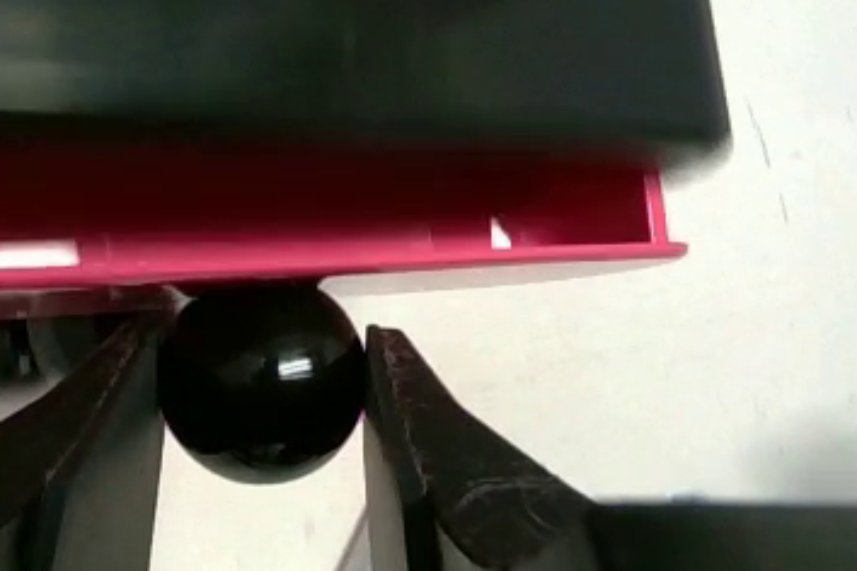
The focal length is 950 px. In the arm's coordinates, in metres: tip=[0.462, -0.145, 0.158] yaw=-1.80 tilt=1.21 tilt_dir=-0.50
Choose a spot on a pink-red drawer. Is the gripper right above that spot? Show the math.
Pink-red drawer: at (100, 226)
Where the gripper would land: (264, 348)
Gap right in the image ≈ -0.031 m
Gap up in the image ≈ 0.013 m
Image right, in the arm's axes = (cos(yaw), sin(yaw)) = (cos(-1.80), sin(-1.80)) = (-0.227, -0.974)
Image up, in the arm's axes = (-sin(yaw), cos(yaw)) = (0.974, -0.227)
Move = gap right × image right + gap up × image up = -0.031 × (-0.227, -0.974) + 0.013 × (0.974, -0.227) = (0.020, 0.027) m
Target = tip + move = (0.462, -0.145) + (0.020, 0.027) = (0.482, -0.118) m
Distance to move = √(0.020² + 0.027²) = 0.034 m
Lined up (within 0.02 m)? 0.034 ≥ 0.02, so no
